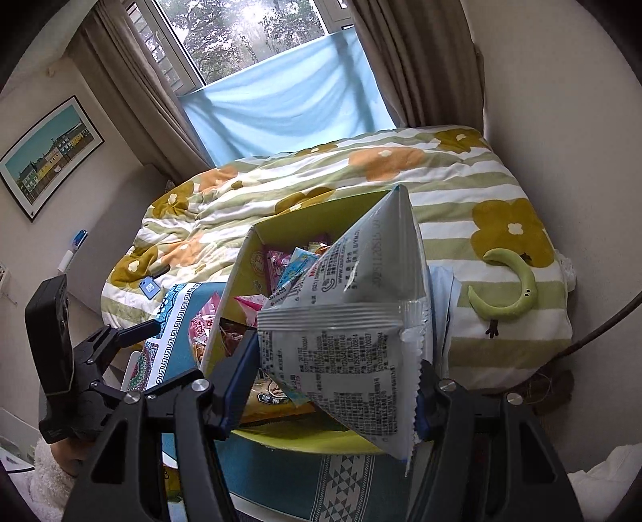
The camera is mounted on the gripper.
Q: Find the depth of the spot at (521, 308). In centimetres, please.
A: ~38.2 cm
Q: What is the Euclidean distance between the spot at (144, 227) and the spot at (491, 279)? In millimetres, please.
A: ~1466 mm
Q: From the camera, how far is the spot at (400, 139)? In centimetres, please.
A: ~92.2 cm
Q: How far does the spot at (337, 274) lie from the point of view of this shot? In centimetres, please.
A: ~9.5 cm
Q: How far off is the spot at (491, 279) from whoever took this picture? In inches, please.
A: ~18.2 in
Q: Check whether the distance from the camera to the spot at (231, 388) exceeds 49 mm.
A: yes
